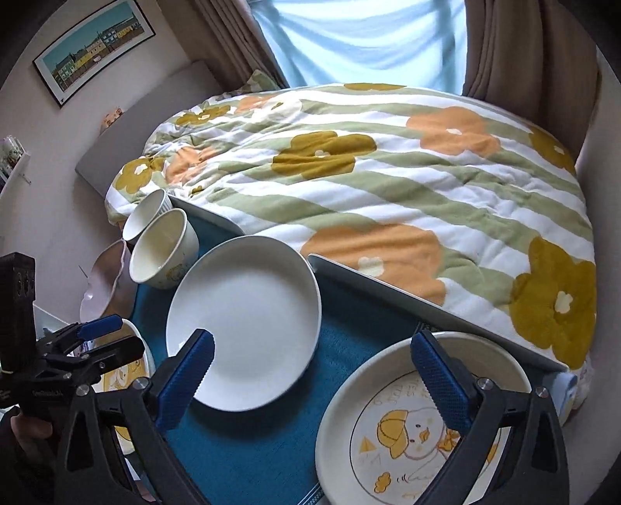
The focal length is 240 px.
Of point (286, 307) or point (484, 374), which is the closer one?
point (484, 374)

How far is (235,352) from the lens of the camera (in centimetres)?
22.3

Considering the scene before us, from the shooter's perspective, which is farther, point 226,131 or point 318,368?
point 226,131

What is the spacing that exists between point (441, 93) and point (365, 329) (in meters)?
0.93

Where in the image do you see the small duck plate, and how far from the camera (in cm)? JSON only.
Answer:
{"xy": [411, 427], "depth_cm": 14.6}

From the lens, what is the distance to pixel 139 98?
85.7 centimetres

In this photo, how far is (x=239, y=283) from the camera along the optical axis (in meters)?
0.26

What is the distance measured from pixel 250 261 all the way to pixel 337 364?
0.14m

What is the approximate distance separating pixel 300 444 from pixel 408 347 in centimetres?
12.5

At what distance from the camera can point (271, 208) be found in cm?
54.4

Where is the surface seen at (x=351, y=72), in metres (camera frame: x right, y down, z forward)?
(0.220, -1.058, 0.980)

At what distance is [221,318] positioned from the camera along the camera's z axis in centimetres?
24.6

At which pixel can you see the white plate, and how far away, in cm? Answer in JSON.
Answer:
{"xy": [245, 326], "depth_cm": 23.5}

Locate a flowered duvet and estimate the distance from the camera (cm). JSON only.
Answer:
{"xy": [388, 163], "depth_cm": 53.7}

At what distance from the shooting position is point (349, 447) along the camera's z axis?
0.486 ft

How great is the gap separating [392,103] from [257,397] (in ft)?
2.91

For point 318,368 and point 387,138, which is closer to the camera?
point 318,368

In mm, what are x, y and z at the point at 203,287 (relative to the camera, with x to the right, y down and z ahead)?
(-126, 26, 259)

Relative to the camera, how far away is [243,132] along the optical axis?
2.778ft

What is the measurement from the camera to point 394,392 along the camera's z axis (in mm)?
164
